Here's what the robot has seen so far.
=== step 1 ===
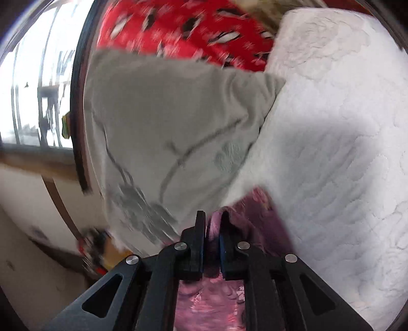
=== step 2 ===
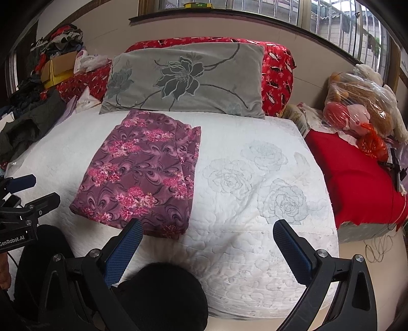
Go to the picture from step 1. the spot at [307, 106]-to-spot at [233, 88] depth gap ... 2in
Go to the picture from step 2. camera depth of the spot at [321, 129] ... 23in
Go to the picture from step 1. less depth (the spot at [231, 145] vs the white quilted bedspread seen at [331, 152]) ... the white quilted bedspread seen at [331, 152]
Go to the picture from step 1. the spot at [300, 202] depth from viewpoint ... 4in
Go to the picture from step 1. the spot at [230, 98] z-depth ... 7in
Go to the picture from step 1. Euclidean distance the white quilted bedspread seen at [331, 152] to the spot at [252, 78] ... 5in
